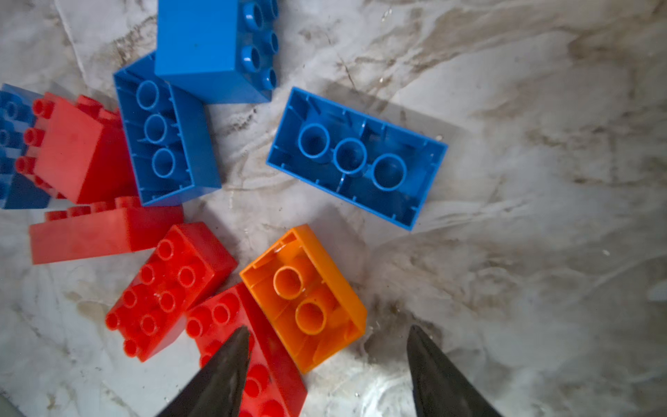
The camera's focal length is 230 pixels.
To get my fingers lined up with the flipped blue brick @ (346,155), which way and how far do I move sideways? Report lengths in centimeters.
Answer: 0.7 right
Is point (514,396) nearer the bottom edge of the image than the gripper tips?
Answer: yes
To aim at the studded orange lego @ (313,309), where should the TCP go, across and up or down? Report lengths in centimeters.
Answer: 0.7 left, 0.3 up
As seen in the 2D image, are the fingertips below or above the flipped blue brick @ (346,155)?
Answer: below
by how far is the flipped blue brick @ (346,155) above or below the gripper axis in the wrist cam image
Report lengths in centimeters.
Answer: 6.2 up
